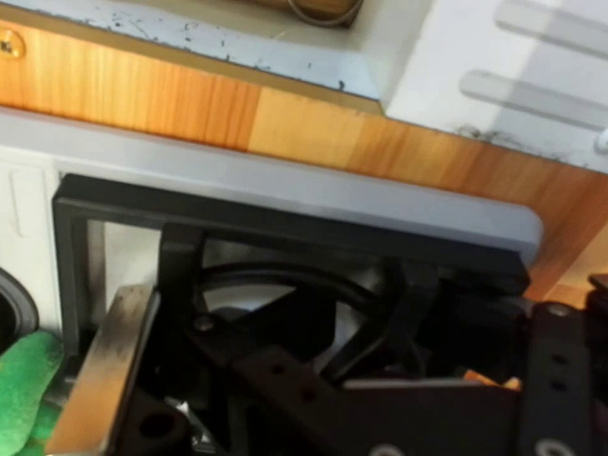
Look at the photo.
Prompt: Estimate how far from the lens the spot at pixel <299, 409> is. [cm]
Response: 8.1 centimeters or so.

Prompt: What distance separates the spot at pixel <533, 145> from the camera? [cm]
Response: About 13.9 centimeters.

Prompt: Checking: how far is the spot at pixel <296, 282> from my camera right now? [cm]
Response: Approximately 13.8 centimeters.

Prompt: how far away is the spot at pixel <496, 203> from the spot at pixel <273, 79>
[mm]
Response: Roughly 78 millimeters in a straight line.

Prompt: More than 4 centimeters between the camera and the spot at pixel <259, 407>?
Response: Yes

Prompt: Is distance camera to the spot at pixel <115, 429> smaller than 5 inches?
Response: Yes

